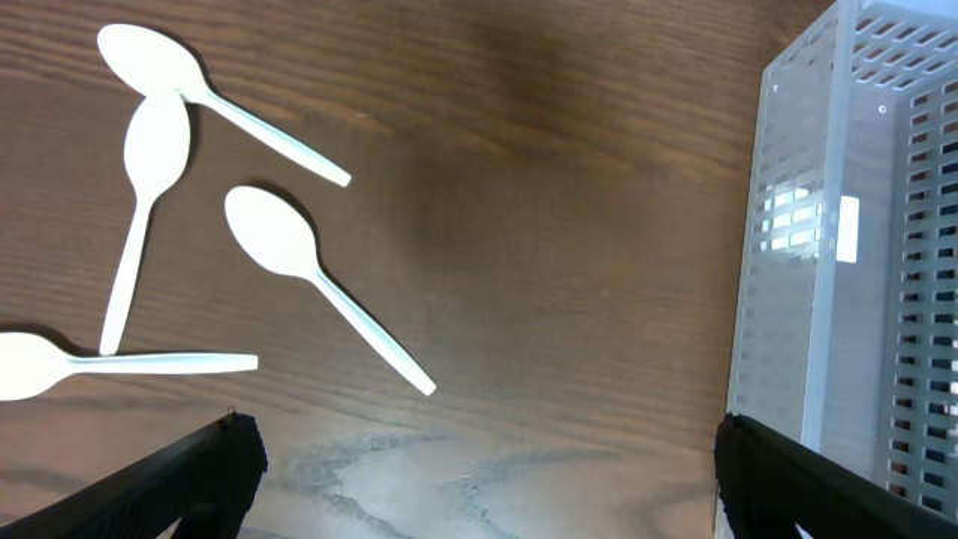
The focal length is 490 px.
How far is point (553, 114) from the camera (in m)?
0.322
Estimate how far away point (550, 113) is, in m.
0.322
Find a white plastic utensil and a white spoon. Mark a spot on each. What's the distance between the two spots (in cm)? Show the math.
White plastic utensil: pixel (38, 364), depth: about 27.8 cm
White spoon: pixel (271, 229), depth: about 29.6 cm
Gap in the image plane: about 15.1 cm
Depth gap = 29.6 - 27.8 = 1.8 cm
Total distance = sqrt(gap in the image plane^2 + depth gap^2) = sqrt(15.1^2 + 1.8^2) = 15.2 cm
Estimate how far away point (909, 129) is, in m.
0.327
